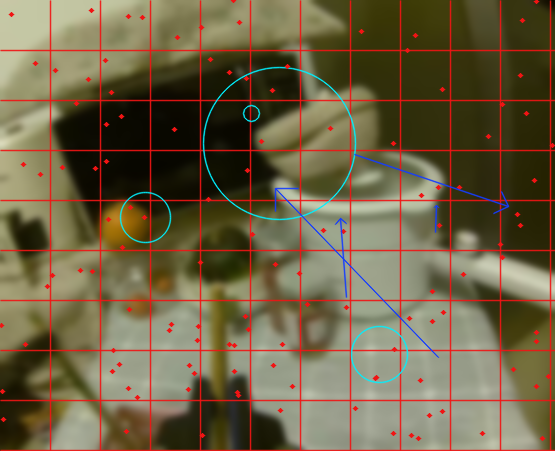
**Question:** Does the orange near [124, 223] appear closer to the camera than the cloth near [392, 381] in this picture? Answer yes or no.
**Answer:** no

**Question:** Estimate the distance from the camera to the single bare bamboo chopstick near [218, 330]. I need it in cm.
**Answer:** 12.0 cm

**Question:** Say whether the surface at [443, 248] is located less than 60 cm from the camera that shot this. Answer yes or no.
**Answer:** yes

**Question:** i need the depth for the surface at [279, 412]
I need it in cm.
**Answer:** 35.8 cm

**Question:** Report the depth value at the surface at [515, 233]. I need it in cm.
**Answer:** 50.8 cm

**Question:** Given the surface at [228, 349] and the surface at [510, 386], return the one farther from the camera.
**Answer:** the surface at [228, 349]

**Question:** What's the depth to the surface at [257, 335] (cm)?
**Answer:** 47.8 cm

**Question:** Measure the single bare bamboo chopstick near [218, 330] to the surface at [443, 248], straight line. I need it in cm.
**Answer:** 38.0 cm

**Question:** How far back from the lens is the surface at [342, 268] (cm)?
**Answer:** 42.8 cm

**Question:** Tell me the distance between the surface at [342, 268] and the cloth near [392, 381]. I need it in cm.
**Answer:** 15.0 cm

